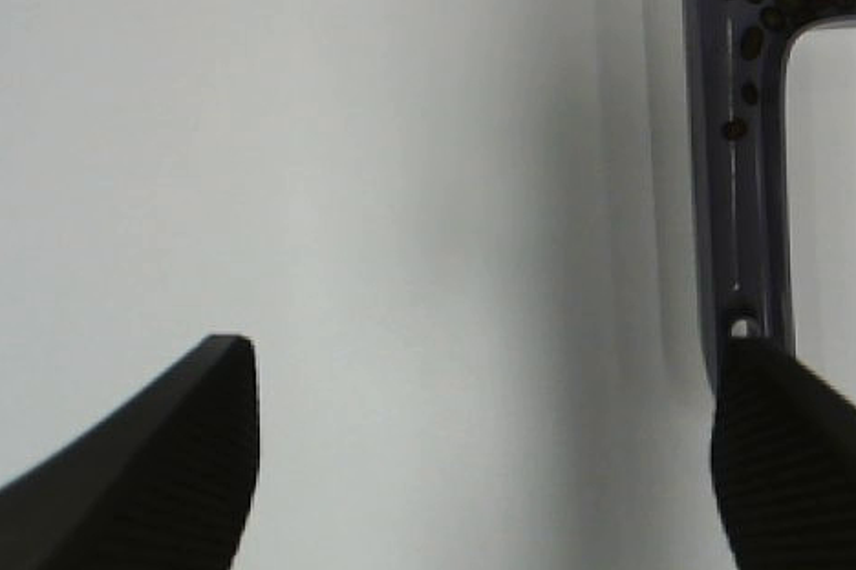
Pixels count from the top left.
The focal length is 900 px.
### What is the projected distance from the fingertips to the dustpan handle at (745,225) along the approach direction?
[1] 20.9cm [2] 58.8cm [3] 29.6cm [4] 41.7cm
1

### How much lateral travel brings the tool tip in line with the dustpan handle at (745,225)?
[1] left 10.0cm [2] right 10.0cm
2

